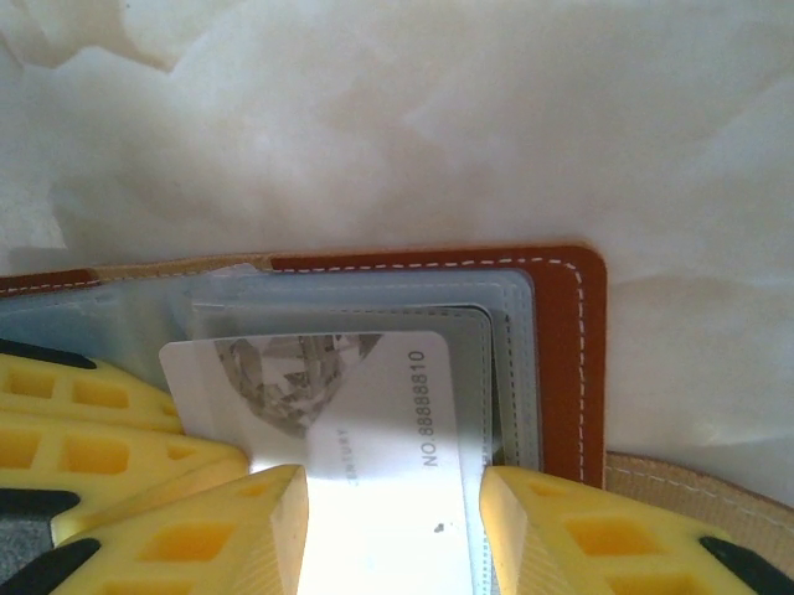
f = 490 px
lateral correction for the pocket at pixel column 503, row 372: right
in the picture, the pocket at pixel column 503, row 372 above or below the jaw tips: above
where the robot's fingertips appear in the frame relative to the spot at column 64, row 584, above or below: above
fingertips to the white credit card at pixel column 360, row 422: 1.5 centimetres
